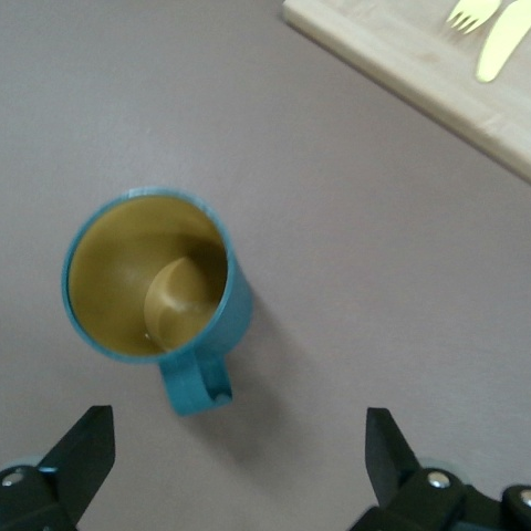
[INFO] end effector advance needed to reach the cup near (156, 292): 13.5 centimeters
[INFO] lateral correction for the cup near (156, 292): left
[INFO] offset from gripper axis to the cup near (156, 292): 6.6 centimeters to the left and 3.5 centimeters up
